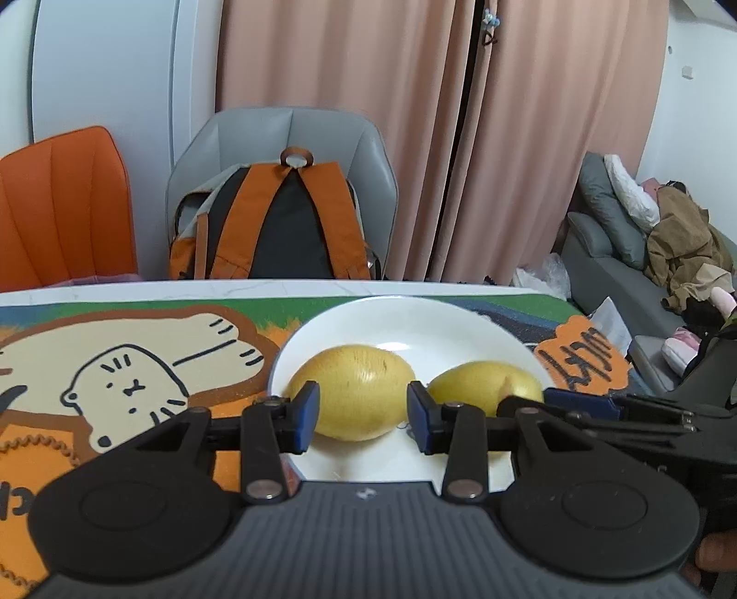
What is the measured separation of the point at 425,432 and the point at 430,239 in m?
1.522

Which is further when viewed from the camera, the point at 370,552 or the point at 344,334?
the point at 344,334

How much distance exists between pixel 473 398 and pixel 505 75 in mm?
1514

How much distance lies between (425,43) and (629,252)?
146.2 centimetres

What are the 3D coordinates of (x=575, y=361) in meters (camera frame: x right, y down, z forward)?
(0.227, 0.059, 0.317)

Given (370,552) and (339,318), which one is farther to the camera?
(339,318)

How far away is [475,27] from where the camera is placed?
39.84 inches

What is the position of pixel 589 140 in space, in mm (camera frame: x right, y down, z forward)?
(1260, -936, 1448)

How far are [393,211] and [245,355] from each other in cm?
45.9

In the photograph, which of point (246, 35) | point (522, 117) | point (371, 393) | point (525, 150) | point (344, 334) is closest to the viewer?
point (371, 393)

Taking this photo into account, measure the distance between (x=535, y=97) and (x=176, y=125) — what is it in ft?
4.812

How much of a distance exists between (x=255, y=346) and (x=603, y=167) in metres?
2.163

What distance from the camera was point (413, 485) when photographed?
0.061 m

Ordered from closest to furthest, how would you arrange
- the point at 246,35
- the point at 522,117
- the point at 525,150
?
the point at 246,35 < the point at 522,117 < the point at 525,150

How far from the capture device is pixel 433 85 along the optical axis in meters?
1.138

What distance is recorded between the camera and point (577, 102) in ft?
4.196

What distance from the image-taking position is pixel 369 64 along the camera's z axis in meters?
1.072

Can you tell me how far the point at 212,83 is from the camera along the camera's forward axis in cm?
92.3

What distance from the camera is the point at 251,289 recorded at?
347 mm

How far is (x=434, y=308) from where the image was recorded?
0.292 m

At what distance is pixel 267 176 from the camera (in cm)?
58.2

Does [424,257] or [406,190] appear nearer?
[406,190]

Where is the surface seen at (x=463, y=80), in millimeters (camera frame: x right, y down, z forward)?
(399, -918, 1126)
